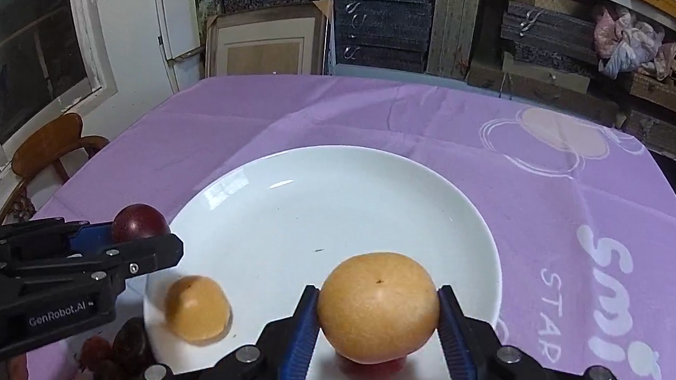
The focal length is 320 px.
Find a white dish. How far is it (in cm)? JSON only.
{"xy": [271, 228], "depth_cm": 26.8}
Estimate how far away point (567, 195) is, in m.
0.310
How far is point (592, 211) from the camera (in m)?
0.294
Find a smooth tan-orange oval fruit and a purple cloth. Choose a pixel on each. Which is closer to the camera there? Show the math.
Smooth tan-orange oval fruit: pixel (377, 301), depth ≈ 10.3 cm
Purple cloth: pixel (607, 277), depth ≈ 23.2 cm
Compare the depths: 10.3 < 23.2
Answer: smooth tan-orange oval fruit
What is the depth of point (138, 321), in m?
0.178
